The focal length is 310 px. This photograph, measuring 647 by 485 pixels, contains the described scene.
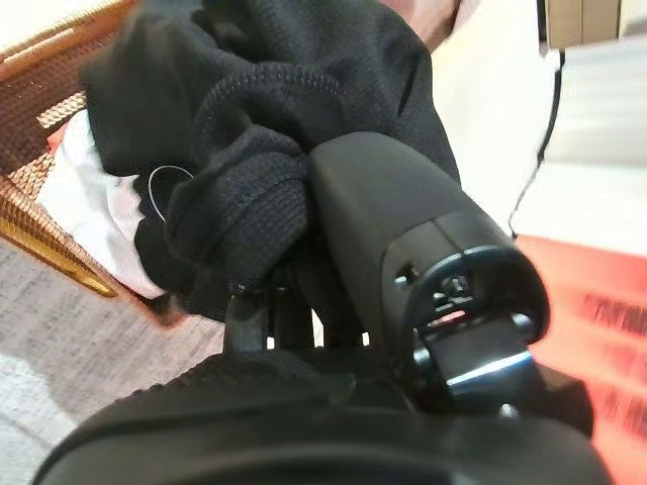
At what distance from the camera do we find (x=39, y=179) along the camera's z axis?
417mm

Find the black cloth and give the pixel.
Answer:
[253, 151]

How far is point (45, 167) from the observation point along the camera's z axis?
41.8 centimetres
